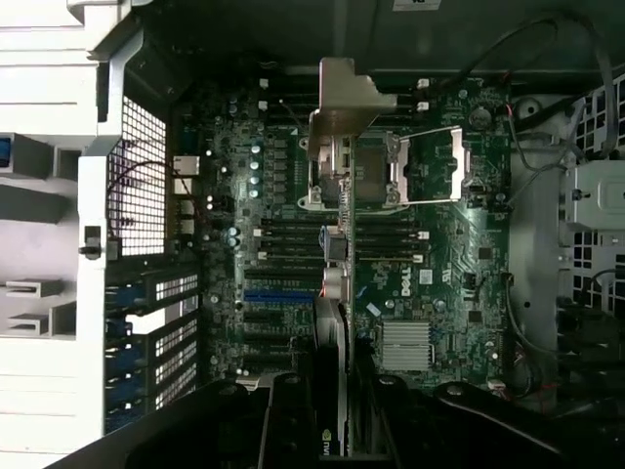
Question: Looking at this photo, what's the depth of point (539, 143)? (Unit: cm) Digits only.
Answer: 36.0

Question: Looking at this photo, what's the depth of the gpu at (332, 332)? (Unit: cm) Digits only.
Answer: 14.5

Question: Using depth, how far is the gpu at (332, 332) from the CPU socket at (430, 165)? (Unit: cm) Digits only.
Answer: 25.2

Question: Point (148, 187) vs point (477, 381): is the first one nearer the camera?
Answer: yes

Question: How far away from the viewer does point (571, 148) sit? (Unit: cm) Digits only.
Answer: 34.5

Question: How much is the distance from point (29, 277) to point (539, 143)? (Unit: cm) Digits only.
Answer: 52.1

Question: Which has more distance from the camera: point (450, 63) or point (29, 277)?
Answer: point (29, 277)

